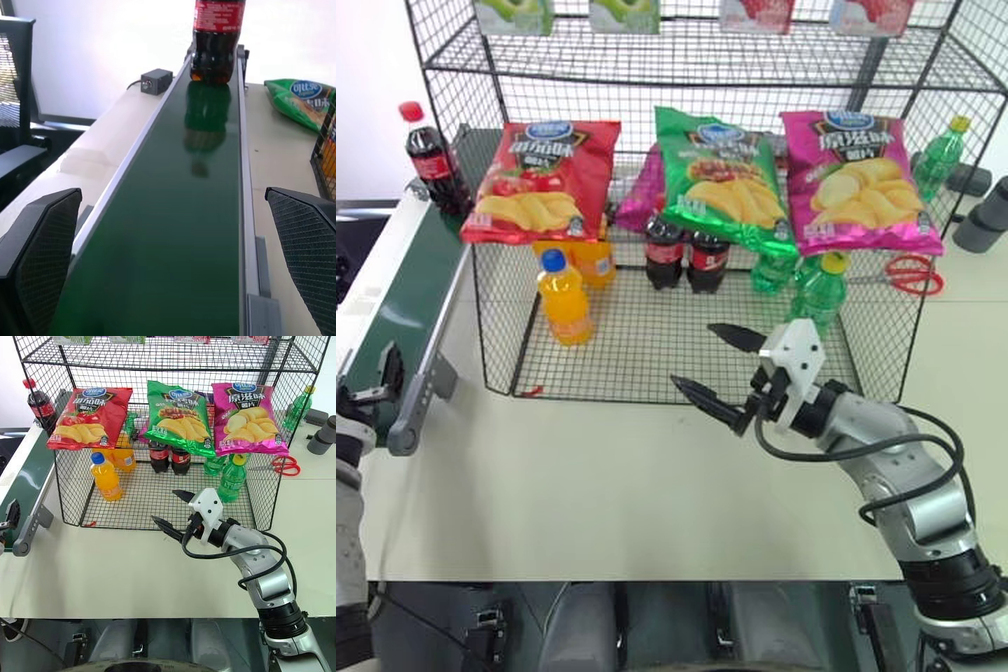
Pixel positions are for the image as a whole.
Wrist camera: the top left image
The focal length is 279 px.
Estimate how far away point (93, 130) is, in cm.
41.9
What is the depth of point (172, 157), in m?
0.212
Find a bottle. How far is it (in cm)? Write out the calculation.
Pixel: (215, 42)
Opposite edges: (194, 39), (237, 42)
Span in the image = sqrt((237 - 194)**2 + (42 - 39)**2) = 43 px
True span ~ 5.3 cm
Depth = focal length * true span / span in the image = 279 * 5.3 / 43 = 34.4 cm
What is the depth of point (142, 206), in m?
0.166
